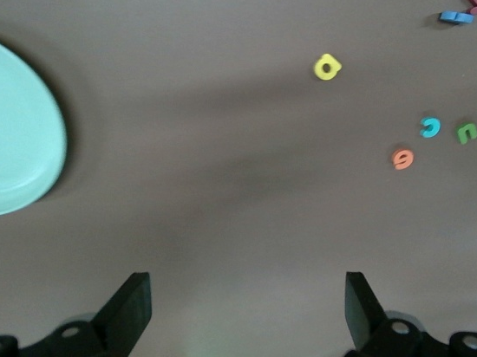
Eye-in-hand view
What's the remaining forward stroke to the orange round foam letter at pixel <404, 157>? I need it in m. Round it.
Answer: around 0.27 m
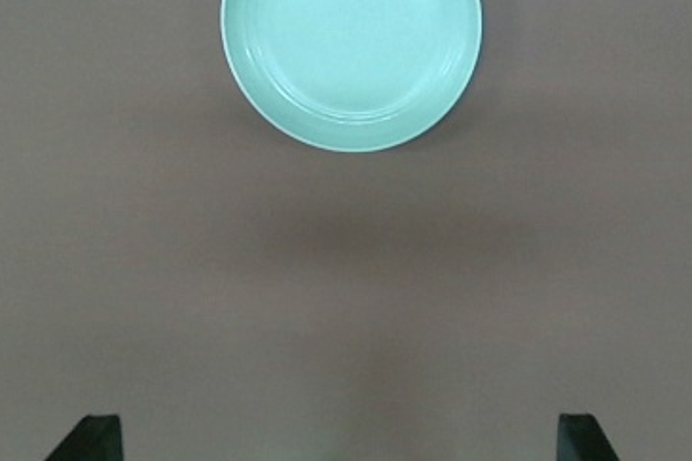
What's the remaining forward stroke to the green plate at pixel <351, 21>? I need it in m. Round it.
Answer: around 0.42 m
